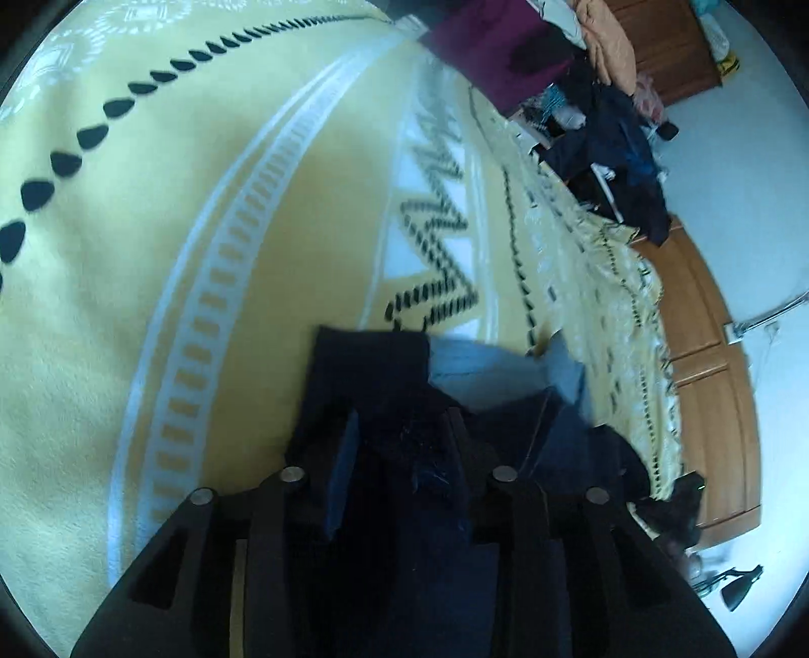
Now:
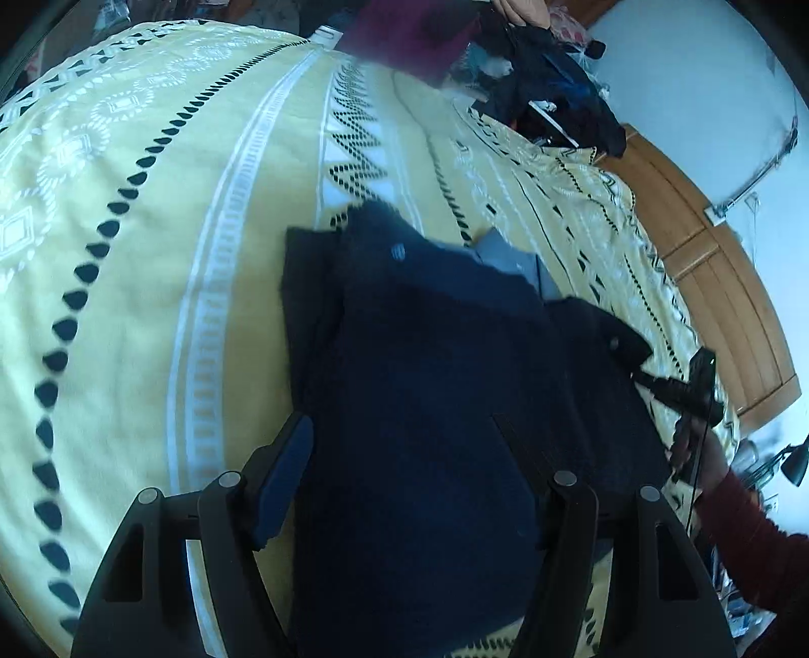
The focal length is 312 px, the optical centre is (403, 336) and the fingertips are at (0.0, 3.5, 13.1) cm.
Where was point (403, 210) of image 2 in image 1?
[481, 292]
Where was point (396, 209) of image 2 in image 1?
[474, 291]
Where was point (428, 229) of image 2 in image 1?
[502, 326]
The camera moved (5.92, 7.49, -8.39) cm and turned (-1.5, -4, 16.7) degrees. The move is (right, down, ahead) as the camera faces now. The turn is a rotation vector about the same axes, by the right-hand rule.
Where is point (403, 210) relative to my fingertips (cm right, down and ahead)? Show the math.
In image 1: (481, 292)
Lens distortion: small
Corrected for the turn = (481, 292) rotated by (1.5, 4, -16.7) degrees = (487, 259)
Parallax in x = 487 - 403 = 84 px
Pixels from centre = 487 - 403 = 84 px
Depth = (focal length × move right - pixels from centre × move ahead) / parallax = (312 × 5.92 - 84 × (-8.39)) / 84 = (1847.04 - (-704.76)) / 84 = 2551.8 / 84 = 30.4 cm
Right of the camera ≈ 0.0 cm
Down from the camera ≈ -13.0 cm
From the fingertips = (right, down, depth) - fingertips = (0.0, -13.0, 30.4) - (0.0, 3.5, 13.1) = (0.0, -16.5, 17.3) cm
Between the fingers? no
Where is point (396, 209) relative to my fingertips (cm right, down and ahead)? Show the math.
In image 1: (474, 291)
Lens distortion: small
Corrected for the turn = (474, 291) rotated by (1.5, 4, -16.7) degrees = (480, 260)
Parallax in x = 480 - 396 = 84 px
Pixels from centre = 480 - 403 = 77 px
Depth = (focal length × move right - pixels from centre × move ahead) / parallax = (312 × 5.92 - 77 × (-8.39)) / 84 = (1847.04 - (-646.03)) / 84 = 2493.07 / 84 = 29.7 cm
Right of the camera ≈ -0.7 cm
Down from the camera ≈ -12.8 cm
From the fingertips = (right, down, depth) - fingertips = (-0.7, -12.8, 29.7) - (0.0, 3.5, 13.1) = (-0.7, -16.3, 16.6) cm
Between the fingers? no
